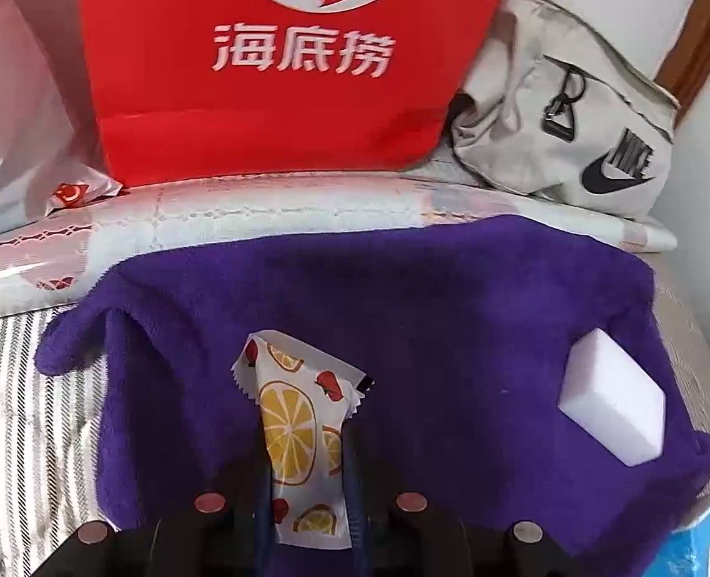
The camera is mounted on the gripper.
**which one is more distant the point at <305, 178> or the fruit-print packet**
The point at <305, 178>.

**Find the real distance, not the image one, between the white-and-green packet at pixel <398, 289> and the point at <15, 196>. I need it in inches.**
Can't see any white-and-green packet.

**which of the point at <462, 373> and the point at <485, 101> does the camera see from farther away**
The point at <485, 101>.

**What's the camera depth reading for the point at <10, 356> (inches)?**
4.9 inches.

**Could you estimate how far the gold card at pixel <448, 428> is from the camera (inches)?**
No gold card in view.

